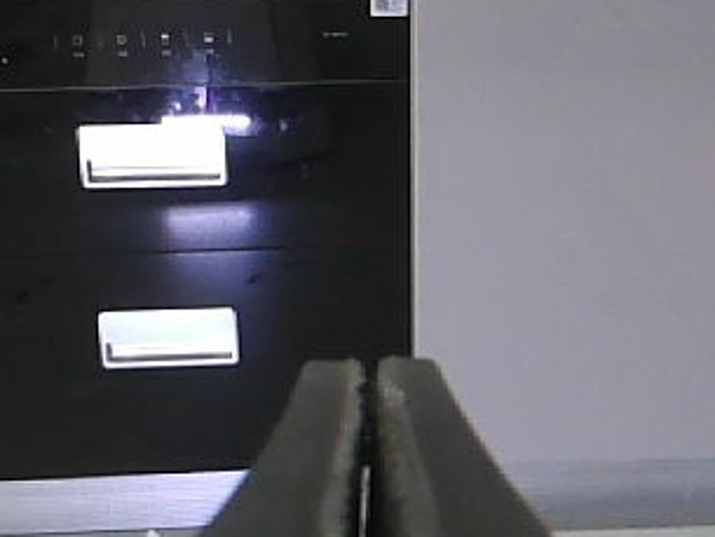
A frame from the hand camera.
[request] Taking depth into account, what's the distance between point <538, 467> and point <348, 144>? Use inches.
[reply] Around 19.9 in
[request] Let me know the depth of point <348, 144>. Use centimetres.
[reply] Around 130.5 cm
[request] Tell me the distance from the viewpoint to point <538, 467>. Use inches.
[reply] Around 59.6 in
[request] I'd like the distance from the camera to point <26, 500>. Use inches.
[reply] Around 60.0 in
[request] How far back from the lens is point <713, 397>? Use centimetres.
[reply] Around 146.5 cm
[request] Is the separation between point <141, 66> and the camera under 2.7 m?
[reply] Yes
